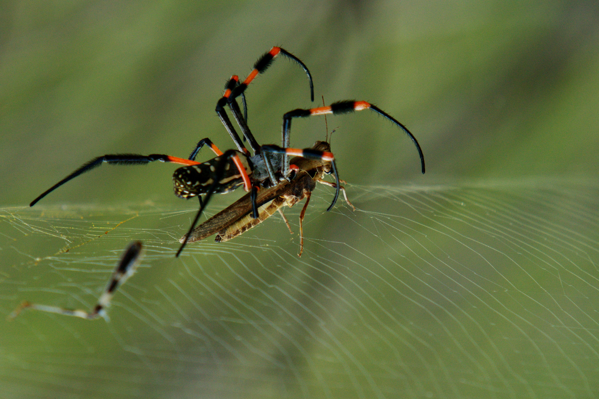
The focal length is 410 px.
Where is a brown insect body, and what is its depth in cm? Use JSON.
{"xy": [268, 201], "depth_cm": 10.1}
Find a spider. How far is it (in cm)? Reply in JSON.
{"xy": [242, 160], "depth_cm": 10.7}
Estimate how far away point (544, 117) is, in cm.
9.8
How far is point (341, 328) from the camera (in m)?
0.074
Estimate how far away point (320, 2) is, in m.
0.110
